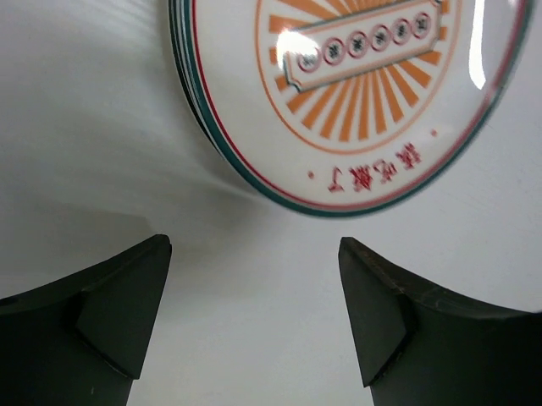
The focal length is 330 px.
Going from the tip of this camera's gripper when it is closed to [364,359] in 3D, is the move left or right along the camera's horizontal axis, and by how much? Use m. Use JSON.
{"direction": "right", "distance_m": 0.039}

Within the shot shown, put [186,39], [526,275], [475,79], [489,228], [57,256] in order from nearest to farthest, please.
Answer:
[186,39], [57,256], [475,79], [489,228], [526,275]

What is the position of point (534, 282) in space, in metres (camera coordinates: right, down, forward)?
(0.312, 0.088, 0.380)

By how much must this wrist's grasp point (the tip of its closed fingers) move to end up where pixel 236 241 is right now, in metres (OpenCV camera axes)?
(-0.011, 0.004, 0.042)

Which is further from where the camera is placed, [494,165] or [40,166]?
[494,165]

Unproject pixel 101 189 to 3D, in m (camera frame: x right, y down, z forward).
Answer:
(-0.074, -0.008, 0.150)

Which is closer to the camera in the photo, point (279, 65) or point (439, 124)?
point (279, 65)

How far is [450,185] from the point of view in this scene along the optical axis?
24.6 centimetres

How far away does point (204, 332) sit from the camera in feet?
0.695

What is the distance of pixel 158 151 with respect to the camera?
15.3 cm

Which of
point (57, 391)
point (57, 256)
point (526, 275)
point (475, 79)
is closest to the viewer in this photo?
point (57, 391)

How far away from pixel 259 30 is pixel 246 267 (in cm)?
12.9

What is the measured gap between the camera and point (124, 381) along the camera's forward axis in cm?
10.5

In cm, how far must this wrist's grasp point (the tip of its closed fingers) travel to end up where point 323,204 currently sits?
4.7

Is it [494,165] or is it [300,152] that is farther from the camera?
[494,165]

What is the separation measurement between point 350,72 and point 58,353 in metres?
0.152

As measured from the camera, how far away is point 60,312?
0.238 feet

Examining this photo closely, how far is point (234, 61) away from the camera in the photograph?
134 millimetres

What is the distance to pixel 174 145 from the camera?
155 mm

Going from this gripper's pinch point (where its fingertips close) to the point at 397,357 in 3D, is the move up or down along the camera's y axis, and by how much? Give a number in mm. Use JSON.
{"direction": "down", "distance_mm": 21}

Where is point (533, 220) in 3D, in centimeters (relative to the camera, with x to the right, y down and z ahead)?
(26.0, 1.4, 31.8)

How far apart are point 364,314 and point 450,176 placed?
0.578ft

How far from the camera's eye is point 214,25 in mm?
126

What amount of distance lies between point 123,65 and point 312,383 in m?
0.278

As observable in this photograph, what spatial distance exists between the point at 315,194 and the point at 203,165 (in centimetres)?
5.8

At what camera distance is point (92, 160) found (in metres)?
0.143

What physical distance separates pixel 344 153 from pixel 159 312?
136 millimetres
